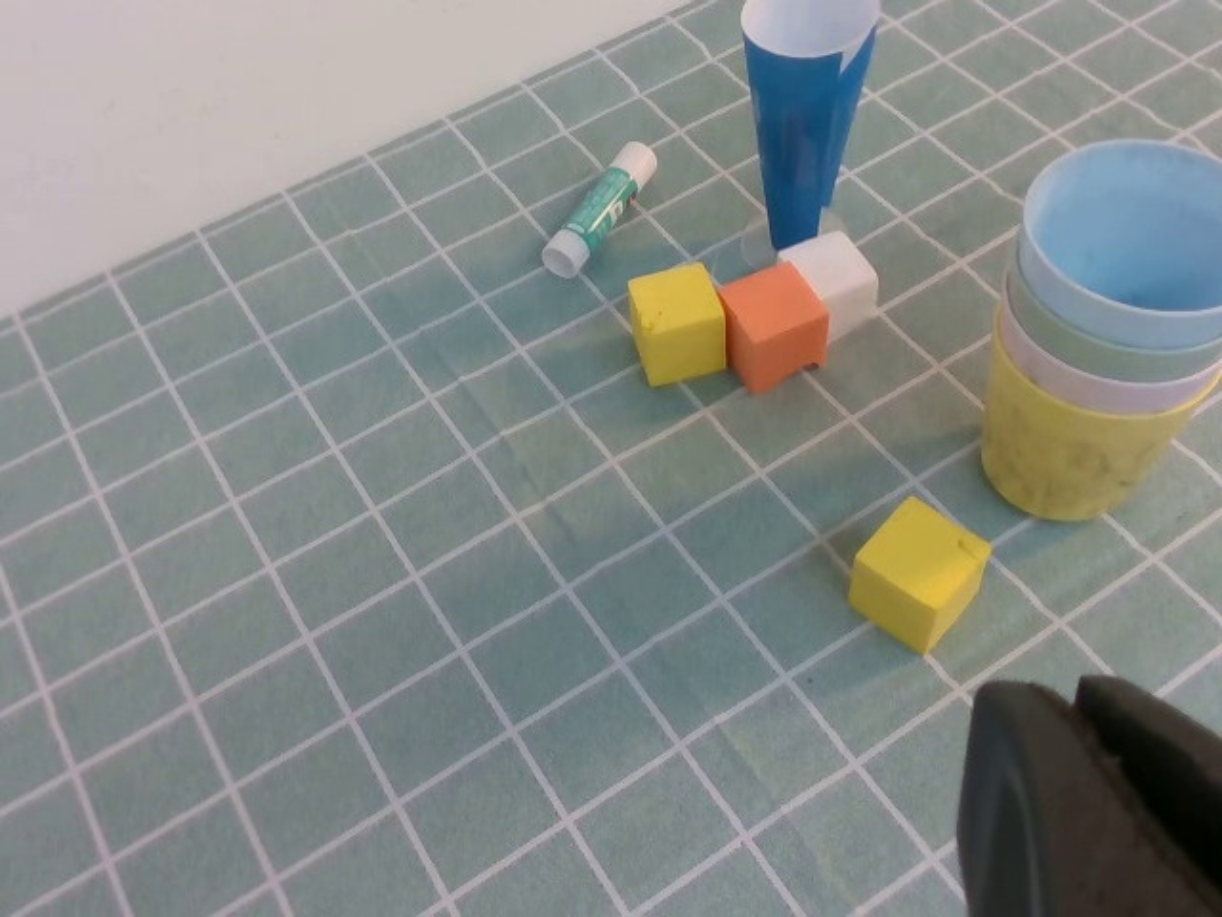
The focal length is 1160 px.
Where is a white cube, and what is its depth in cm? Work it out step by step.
Location: (829, 262)
Edges: (811, 239), (862, 322)
Size in the image = sqrt((862 - 811)^2 + (322 - 239)^2) = 97 px
Actual size ≈ 4.4 cm
Depth = focal length * actual size / size in the image = 1160 * 4.4 / 97 = 52.6 cm
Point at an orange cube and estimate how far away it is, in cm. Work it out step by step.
Location: (778, 323)
Edges: (749, 276), (796, 372)
Size in the image = sqrt((796 - 749)^2 + (372 - 276)^2) = 107 px
Actual size ≈ 4.7 cm
Depth = focal length * actual size / size in the image = 1160 * 4.7 / 107 = 51.0 cm
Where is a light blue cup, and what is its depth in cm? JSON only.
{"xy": [1121, 218], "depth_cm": 39.9}
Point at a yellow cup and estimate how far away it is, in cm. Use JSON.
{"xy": [1066, 463], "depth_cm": 41.2}
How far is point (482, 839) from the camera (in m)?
0.409
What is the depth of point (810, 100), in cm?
46.5
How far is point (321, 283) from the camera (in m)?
0.574
